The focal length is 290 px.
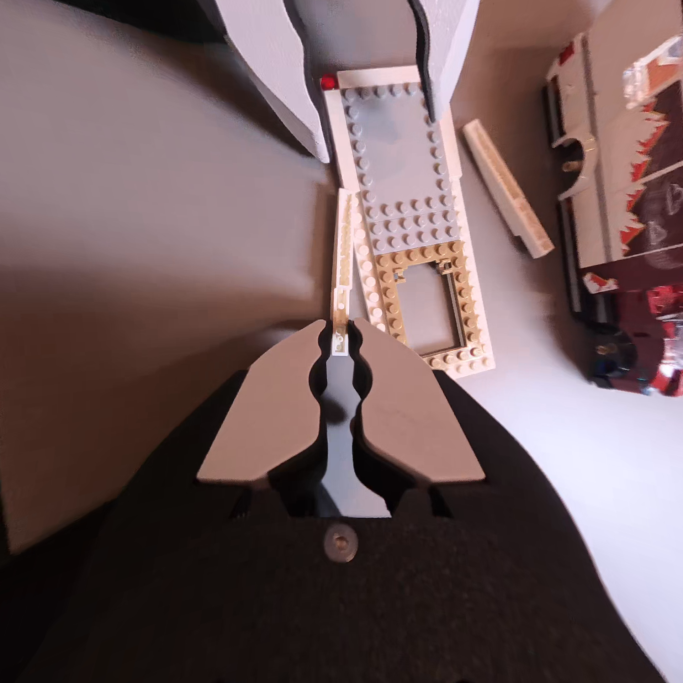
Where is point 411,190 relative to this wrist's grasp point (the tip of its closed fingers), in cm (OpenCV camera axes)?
(3.6, -6.9, 0.3)

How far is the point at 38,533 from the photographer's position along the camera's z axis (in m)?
0.128

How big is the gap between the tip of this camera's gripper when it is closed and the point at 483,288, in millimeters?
85

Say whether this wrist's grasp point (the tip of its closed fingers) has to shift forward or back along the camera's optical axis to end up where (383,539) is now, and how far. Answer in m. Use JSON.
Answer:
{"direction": "back", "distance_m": 0.094}

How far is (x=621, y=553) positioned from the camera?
18.4cm

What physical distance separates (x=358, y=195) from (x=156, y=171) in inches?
3.72

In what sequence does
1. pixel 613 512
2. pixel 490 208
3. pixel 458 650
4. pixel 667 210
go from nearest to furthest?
1. pixel 458 650
2. pixel 667 210
3. pixel 490 208
4. pixel 613 512

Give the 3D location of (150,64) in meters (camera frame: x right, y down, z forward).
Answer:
(-0.087, -0.126, 0.130)

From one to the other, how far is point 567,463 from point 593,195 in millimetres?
152

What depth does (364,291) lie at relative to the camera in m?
0.148

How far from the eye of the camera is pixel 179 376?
13.6cm

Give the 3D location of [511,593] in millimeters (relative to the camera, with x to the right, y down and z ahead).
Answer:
(26, 39, 44)

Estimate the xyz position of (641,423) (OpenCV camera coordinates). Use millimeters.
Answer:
(192, 53, 183)

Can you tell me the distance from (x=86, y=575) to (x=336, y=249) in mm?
132

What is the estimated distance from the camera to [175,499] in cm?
6.0

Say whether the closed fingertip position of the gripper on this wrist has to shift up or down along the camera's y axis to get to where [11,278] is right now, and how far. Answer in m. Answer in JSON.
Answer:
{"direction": "up", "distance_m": 0.019}

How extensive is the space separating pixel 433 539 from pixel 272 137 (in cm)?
16.9

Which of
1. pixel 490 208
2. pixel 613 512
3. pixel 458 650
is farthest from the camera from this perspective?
pixel 613 512

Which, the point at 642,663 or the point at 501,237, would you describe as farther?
the point at 501,237

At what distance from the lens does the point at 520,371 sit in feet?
0.549

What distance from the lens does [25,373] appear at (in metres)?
0.125

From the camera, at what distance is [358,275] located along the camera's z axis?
149 mm

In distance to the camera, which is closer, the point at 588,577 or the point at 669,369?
the point at 588,577

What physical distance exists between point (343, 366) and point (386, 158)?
0.354ft

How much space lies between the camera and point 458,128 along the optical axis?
15.6 cm

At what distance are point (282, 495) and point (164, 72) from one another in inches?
7.26

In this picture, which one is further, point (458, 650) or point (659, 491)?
point (659, 491)
